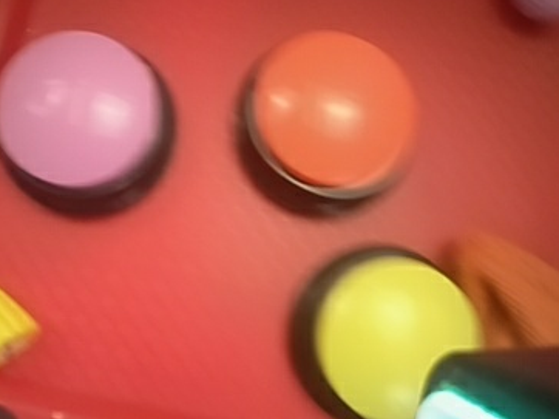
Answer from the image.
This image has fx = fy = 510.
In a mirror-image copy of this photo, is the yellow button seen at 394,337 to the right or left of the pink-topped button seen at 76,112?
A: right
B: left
B
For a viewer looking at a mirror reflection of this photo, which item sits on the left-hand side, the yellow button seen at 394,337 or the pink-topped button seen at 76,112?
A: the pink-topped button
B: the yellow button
B
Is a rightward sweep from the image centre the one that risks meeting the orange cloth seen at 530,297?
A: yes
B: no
A
